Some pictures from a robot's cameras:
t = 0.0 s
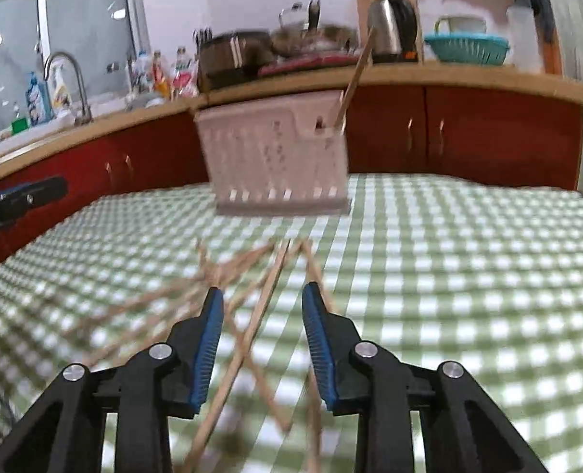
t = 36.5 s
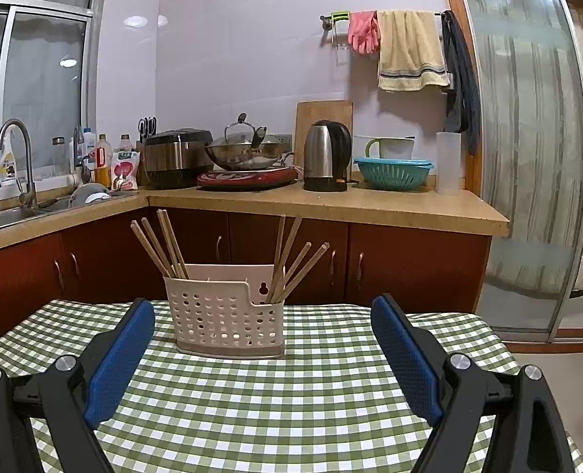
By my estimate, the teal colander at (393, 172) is 0.92 metres from the camera.
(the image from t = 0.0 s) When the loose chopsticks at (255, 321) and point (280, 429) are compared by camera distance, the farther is the loose chopsticks at (255, 321).
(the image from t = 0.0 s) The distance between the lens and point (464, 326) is 0.18 metres.
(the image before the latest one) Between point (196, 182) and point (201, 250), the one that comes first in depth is point (201, 250).
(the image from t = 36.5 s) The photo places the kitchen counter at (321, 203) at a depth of 0.77 metres.
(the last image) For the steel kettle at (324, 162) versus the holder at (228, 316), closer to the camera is the holder.
